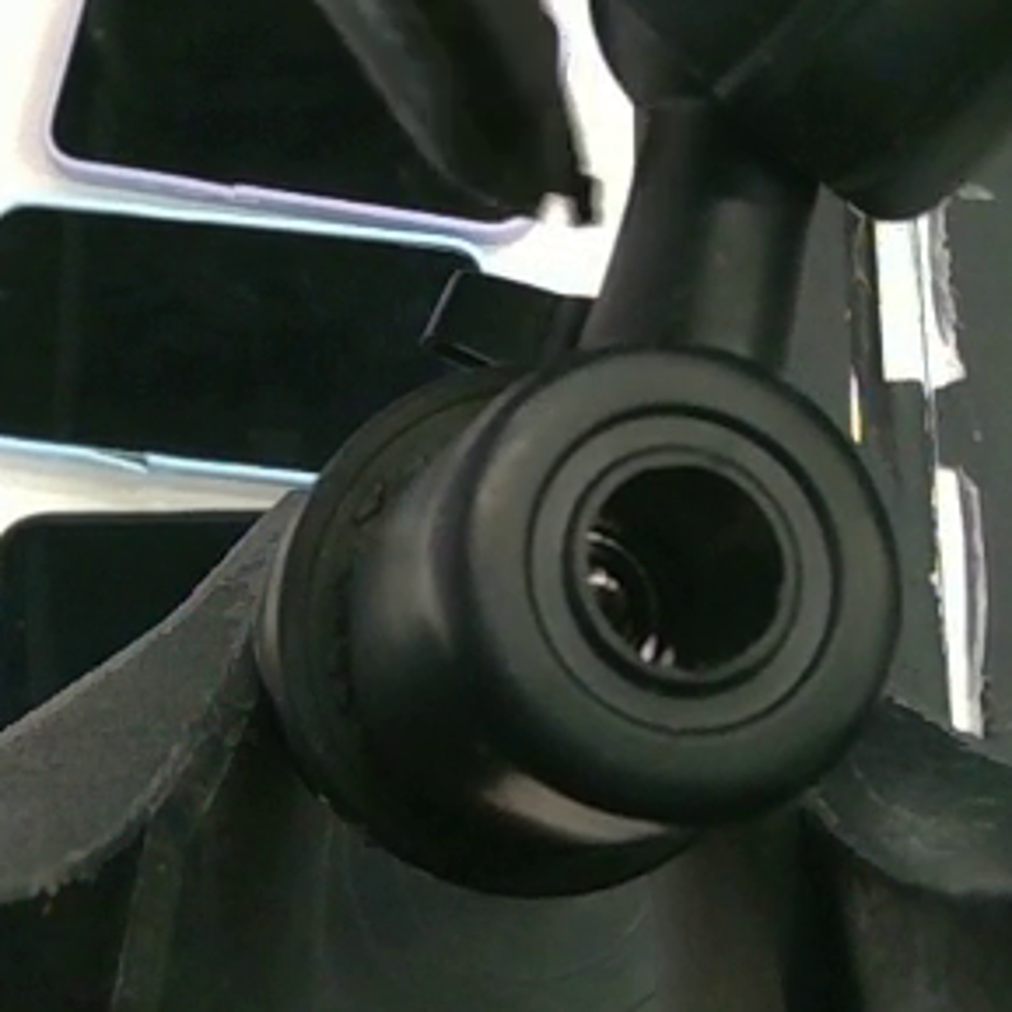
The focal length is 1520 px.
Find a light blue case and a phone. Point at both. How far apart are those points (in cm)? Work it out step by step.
Light blue case: at (96, 208), depth ≈ 43.9 cm
Phone: at (190, 341), depth ≈ 42.6 cm
Gap in the image plane ≈ 4.9 cm
Depth gap = 43.9 − 42.6 = 1.3 cm
Total distance = √(gap in the image plane² + depth gap²) = √(4.9² + 1.3²) = 5.1 cm
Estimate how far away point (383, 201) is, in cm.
43.8
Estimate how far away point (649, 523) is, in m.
0.084
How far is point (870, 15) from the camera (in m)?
0.105
